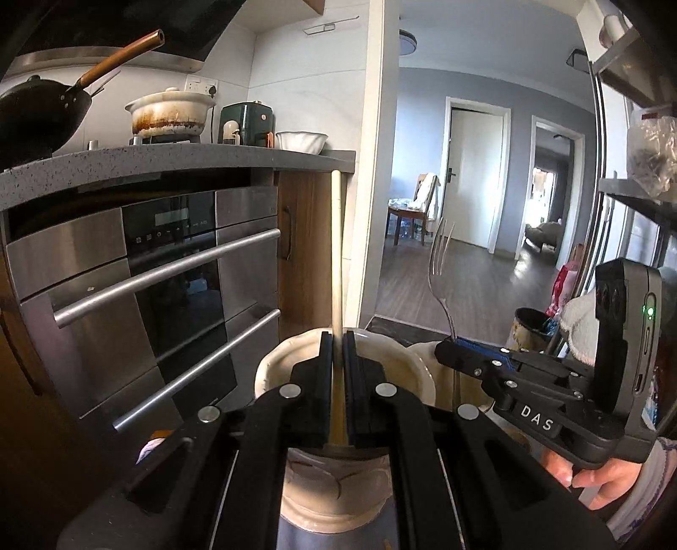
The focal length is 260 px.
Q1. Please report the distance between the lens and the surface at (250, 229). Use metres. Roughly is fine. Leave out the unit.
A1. 0.5

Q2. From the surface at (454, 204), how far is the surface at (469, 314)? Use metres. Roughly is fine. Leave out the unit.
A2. 2.3

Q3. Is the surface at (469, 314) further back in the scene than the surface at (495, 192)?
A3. No

